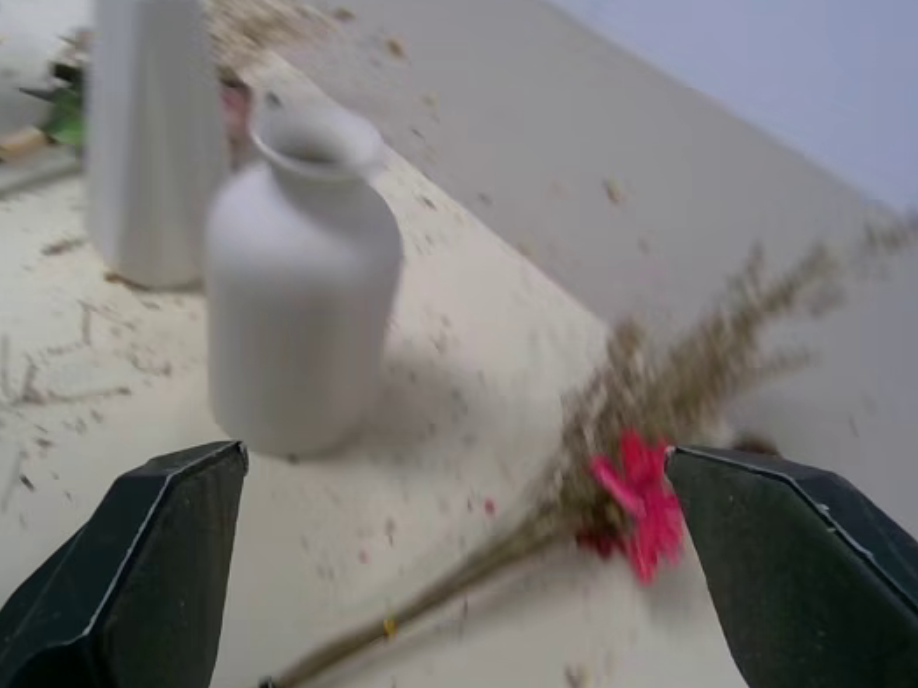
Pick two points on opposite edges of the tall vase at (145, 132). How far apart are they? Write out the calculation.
Physical span ~ 6.3 cm
Edge pixels: (86, 132), (225, 132)
Span in the image = 225 - 86 = 139 px
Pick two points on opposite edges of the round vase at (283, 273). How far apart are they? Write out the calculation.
Physical span ~ 7.5 cm
Edge pixels: (204, 273), (402, 273)
Span in the image = 402 - 204 = 198 px
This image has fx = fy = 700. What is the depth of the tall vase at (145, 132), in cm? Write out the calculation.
Distance = focal length * physical span / span in the image = 700 * 6.3 / 139 = 31.7 cm
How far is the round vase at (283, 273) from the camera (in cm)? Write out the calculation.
Distance = focal length * physical span / span in the image = 700 * 7.5 / 198 = 26.5 cm
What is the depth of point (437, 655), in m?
0.27
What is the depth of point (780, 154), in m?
0.67
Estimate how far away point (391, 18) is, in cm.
68.0
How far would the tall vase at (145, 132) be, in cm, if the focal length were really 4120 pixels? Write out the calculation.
Distance = focal length * physical span / span in the image = 4120 * 6.3 / 139 = 186.7 cm
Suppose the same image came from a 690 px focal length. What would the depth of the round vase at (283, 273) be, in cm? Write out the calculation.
Distance = focal length * physical span / span in the image = 690 * 7.5 / 198 = 26.1 cm
